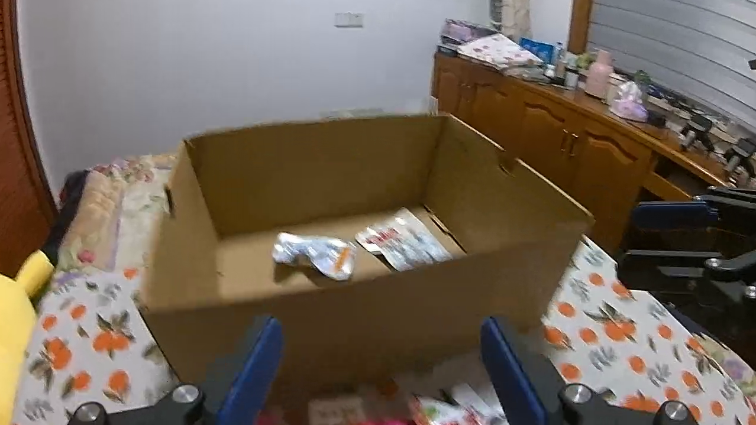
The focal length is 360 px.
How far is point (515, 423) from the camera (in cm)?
8.1
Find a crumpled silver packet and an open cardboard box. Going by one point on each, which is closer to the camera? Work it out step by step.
Crumpled silver packet: at (315, 252), depth ≈ 35.8 cm
Open cardboard box: at (362, 324), depth ≈ 20.5 cm
Compare the depths: 20.5 < 35.8
Closer: open cardboard box
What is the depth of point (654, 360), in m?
0.270
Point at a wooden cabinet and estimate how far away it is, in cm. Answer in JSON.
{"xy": [552, 141], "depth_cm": 149.2}
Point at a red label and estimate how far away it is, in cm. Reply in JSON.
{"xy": [404, 242], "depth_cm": 39.3}
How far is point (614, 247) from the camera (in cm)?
128.6
